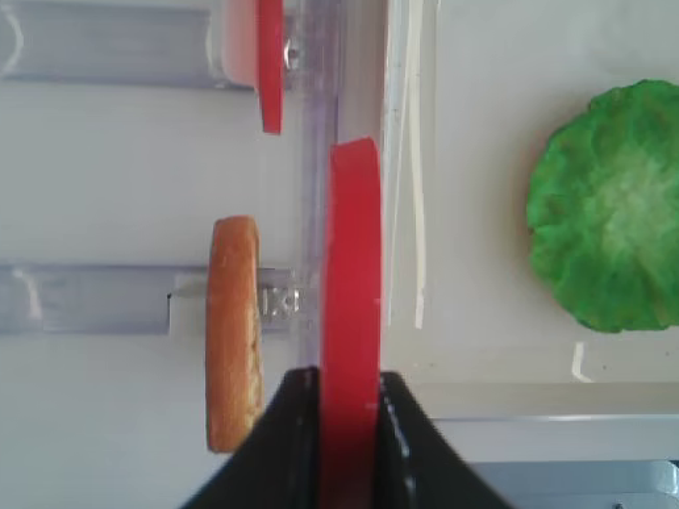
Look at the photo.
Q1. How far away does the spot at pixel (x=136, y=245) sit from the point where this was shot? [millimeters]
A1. approximately 300 mm

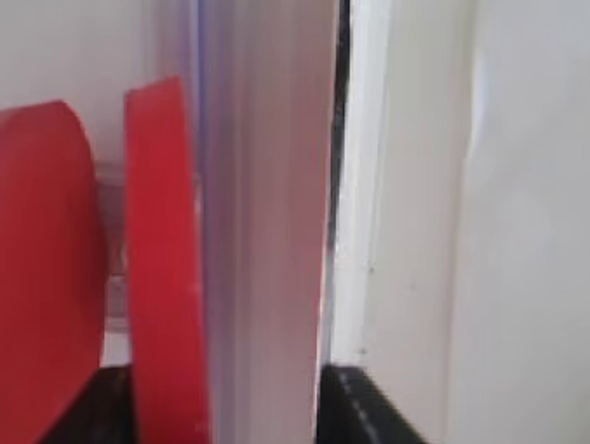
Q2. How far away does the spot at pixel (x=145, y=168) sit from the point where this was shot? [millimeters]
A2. approximately 102 mm

